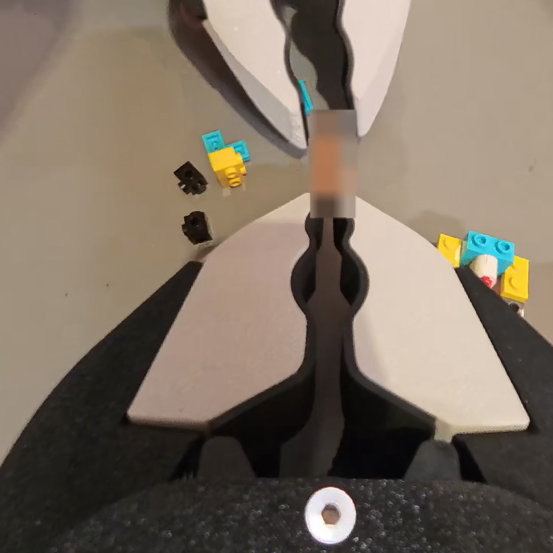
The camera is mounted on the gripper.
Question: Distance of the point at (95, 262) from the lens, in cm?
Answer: around 17.2 cm

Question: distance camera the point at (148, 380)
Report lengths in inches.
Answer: around 3.0 in

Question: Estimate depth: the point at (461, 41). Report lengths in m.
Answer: around 0.178 m

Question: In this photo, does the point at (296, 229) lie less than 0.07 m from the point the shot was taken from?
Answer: no

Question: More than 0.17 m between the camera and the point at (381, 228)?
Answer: no

